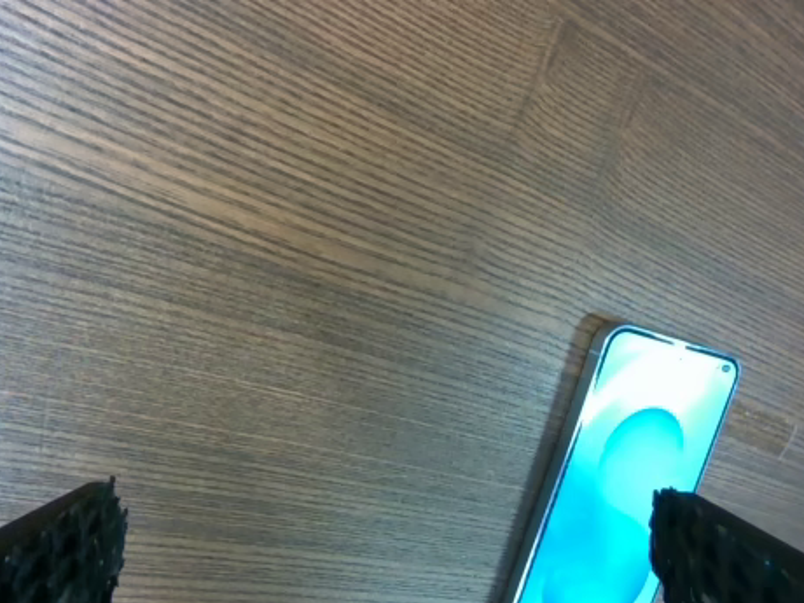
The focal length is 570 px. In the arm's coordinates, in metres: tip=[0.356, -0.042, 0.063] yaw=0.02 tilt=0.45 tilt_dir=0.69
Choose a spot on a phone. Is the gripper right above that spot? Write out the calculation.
Phone: pixel (659, 383)
Going straight down, the gripper lands at: (301, 383)
Offset right in the image ~ 0.132 m
Offset up in the image ~ -0.011 m
Image right, in the arm's axes = (cos(yaw), sin(yaw)) = (cos(0.02), sin(0.02)) = (1.000, 0.020)
Image up, in the arm's axes = (-sin(yaw), cos(yaw)) = (-0.020, 1.000)
Move = offset right * image right + offset up * image up = 0.132 * (1.000, 0.020) + (-0.011) * (-0.020, 1.000) = (0.132, -0.008) m
New position = tip + move = (0.356, -0.042) + (0.132, -0.008) = (0.488, -0.050) m
Distance to move = sqrt(0.132**2 + (-0.008)**2) = 0.132 m
Lined up (within 0.02 m)? 0.132 >= 0.02, so no
